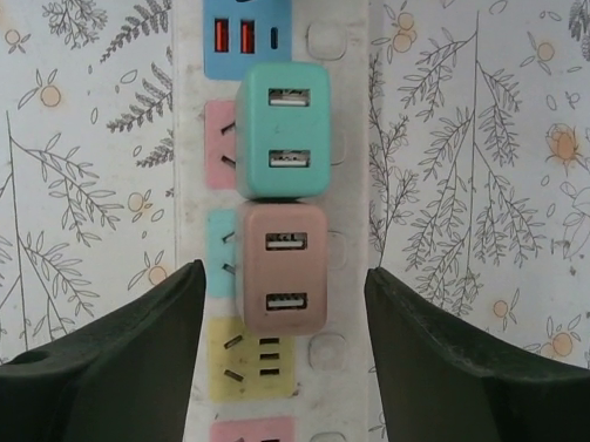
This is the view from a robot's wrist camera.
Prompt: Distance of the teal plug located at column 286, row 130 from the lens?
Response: 13.5 cm

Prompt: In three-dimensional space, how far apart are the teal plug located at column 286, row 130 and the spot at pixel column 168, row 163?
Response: 8.6 cm

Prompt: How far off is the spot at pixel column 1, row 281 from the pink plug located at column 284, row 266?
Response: 13.4 cm

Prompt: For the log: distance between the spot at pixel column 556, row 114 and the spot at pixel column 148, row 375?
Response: 23.5 cm

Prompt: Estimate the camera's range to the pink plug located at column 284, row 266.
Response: 13.7 cm

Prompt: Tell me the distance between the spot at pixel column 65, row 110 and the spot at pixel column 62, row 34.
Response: 3.2 cm

